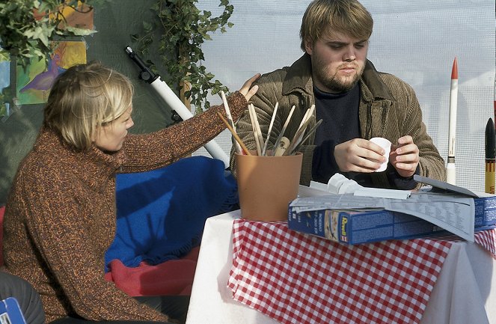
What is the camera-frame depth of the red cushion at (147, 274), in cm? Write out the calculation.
Opposite edges: (105, 276), (197, 261)
Real size across the line of sight ≈ 34.9 cm
Size in pixels = √((197 − 105)² + (276 − 261)²) = 93 px
Focal length ≈ 680 px
Distance from the camera = focal length × real size / size in pixels = 680 × 34.9 / 93 = 255.2 cm
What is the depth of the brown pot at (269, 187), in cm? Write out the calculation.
Opposite edges: (268, 156), (268, 221)
Real size across the line of sight ≈ 15.6 cm
Size in pixels = 221 − 156 = 65 px
Distance from the camera = focal length × real size / size in pixels = 680 × 15.6 / 65 = 163.2 cm
